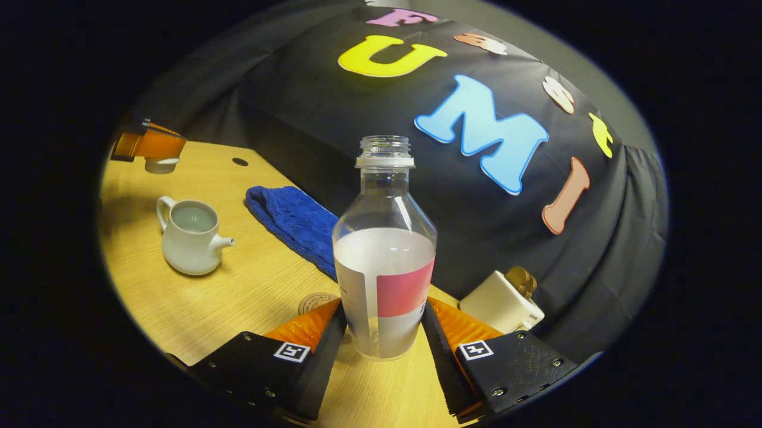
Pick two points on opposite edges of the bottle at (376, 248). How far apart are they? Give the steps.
Real span ≈ 4.9 cm
Endpoints: (333, 248), (435, 248)
Span in the image = 435 − 333 = 102 px
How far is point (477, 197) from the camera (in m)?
0.42
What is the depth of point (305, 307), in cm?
21.3
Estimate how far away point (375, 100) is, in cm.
40.5
